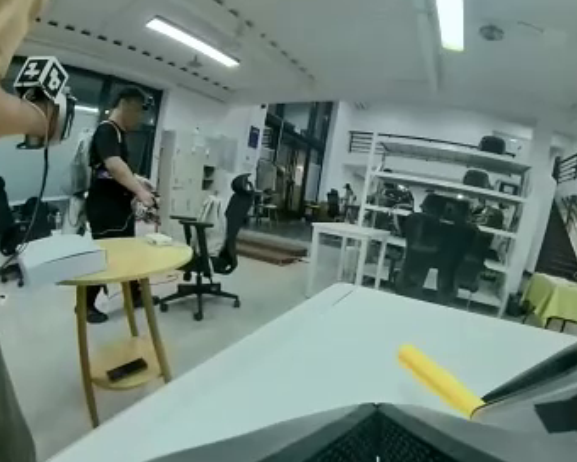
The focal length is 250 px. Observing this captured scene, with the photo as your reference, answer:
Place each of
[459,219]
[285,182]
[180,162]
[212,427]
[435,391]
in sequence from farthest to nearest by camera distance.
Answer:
[285,182] > [180,162] > [459,219] > [212,427] > [435,391]

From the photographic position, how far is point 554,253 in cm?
384.4

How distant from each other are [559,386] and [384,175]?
3.214 metres

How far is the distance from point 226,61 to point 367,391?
12.473 ft

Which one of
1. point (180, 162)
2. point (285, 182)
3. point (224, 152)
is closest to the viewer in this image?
point (180, 162)

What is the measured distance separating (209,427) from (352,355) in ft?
0.597

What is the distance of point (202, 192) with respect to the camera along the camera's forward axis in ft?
15.415

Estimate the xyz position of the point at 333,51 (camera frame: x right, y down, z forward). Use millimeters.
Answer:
(421, -2311, 3073)

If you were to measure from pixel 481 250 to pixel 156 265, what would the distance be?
237.0 centimetres

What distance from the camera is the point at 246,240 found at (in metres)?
4.577

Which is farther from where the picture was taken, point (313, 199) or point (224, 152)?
point (313, 199)

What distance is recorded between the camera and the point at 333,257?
434.9 centimetres

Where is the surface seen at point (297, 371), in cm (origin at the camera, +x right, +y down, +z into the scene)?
(0.3, 14.9, 25.6)

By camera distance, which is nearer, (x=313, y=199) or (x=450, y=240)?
(x=450, y=240)

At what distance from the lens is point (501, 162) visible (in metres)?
2.274

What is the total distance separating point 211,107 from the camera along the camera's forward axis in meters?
5.071

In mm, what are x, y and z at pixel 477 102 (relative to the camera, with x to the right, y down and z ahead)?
(2362, -1895, 2757)

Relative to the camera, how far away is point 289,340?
315mm

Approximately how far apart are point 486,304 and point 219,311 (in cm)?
312.9

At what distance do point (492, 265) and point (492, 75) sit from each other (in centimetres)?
237.0

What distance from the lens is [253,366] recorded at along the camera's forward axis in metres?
0.261

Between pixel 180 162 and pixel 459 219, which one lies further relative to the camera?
pixel 180 162

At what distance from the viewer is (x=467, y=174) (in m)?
2.588
